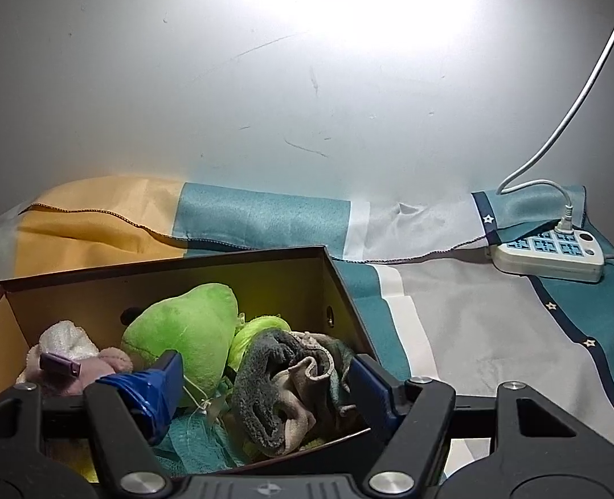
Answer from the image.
Query: What's the as-the-crow-flies distance from the white power strip located at column 550, row 257 to the spot at pixel column 422, row 310?
Result: That's roughly 211mm.
Query: What's the distance to the grey socks located at column 282, row 389 from the camera position?
Result: About 298mm from the camera.
Query: Determine whether the white power strip located at column 550, row 257 is located at a distance greater than 1000mm from the camera. Return a boolean.
Result: false
Query: Quick one: the spot at pixel column 469, row 197 or the spot at pixel column 422, row 310, which is farther out from the camera?
Result: The spot at pixel column 469, row 197 is farther.
